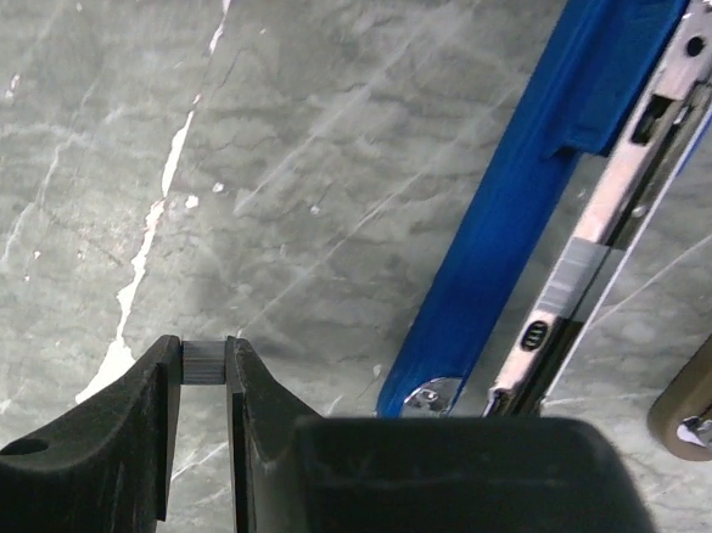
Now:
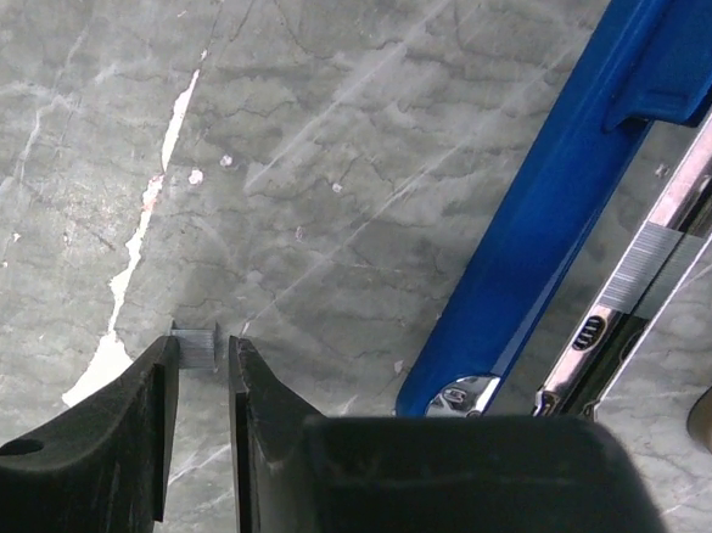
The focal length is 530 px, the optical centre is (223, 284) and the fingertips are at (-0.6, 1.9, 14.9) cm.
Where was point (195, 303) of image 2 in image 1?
[193, 312]
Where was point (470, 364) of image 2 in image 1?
[439, 367]
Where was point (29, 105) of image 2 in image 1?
[49, 141]
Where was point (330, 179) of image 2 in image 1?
[309, 203]
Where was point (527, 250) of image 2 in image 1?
[486, 264]
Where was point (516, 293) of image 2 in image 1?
[478, 303]
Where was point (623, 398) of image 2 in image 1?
[586, 400]
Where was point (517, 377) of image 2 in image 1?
[477, 377]
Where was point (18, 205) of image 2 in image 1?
[39, 226]
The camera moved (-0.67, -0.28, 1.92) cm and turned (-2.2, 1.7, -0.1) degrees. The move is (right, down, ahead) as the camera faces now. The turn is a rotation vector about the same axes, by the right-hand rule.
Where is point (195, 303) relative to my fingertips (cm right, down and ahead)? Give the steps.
Match in image 1: (193, 312)
Lens distortion: small
Corrected for the turn = (193, 312) rotated by (2.2, -1.7, 0.1) degrees = (177, 292)
Disparity in x = 177 - 195 = -18 px
Pixels from centre = 177 - 223 = -46 px
Depth = (focal length × move right - pixels from centre × move ahead) / disparity = (530 × (-0.67) - (-46) × 1.92) / (-18) = (-355.1 - (-88.32)) / (-18) = -266.78 / (-18) = 14.8 cm
Right of the camera = (x - centre x) × depth / focal length = (195 - 223) × 14.8 / 530 = -0.8 cm
Down from the camera = (y - centre y) × depth / focal length = (303 - 284) × 14.8 / 530 = 0.5 cm
From the fingertips = (right, down, depth) - fingertips = (-0.8, 0.5, 14.8) - (-0.6, 1.9, 14.9) = (-0.2, -1.4, -0.1) cm
Would closing now pinch that exact spot? maybe
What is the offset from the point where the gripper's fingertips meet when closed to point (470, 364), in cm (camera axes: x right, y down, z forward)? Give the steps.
Match in image 1: (439, 367)
Lens distortion: small
Corrected for the turn = (439, 367) rotated by (2.2, -1.7, 0.1) degrees = (420, 346)
Disparity in x = 420 - 470 = -50 px
Pixels from centre = 420 - 223 = 197 px
Depth = (focal length × move right - pixels from centre × move ahead) / disparity = (530 × (-0.67) - 197 × 1.92) / (-50) = (-355.1 - 378.24) / (-50) = -733.34 / (-50) = 14.7 cm
Right of the camera = (x - centre x) × depth / focal length = (470 - 223) × 14.7 / 530 = 6.9 cm
Down from the camera = (y - centre y) × depth / focal length = (364 - 284) × 14.7 / 530 = 2.2 cm
From the fingertips = (right, down, depth) - fingertips = (6.9, 2.2, 14.7) - (-0.6, 1.9, 14.9) = (7.5, 0.3, -0.2) cm
Would closing now pinch that exact spot? no
